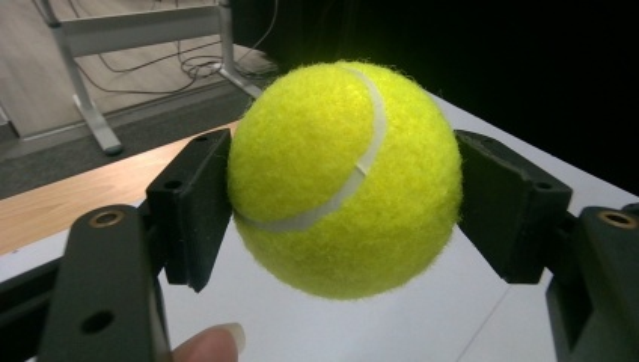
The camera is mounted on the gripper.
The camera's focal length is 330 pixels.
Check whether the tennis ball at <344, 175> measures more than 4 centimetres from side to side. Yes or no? yes
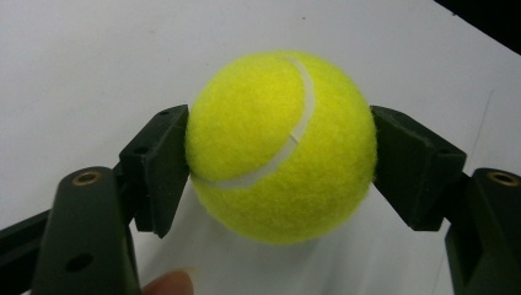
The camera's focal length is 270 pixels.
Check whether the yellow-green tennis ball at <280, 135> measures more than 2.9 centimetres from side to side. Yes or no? yes
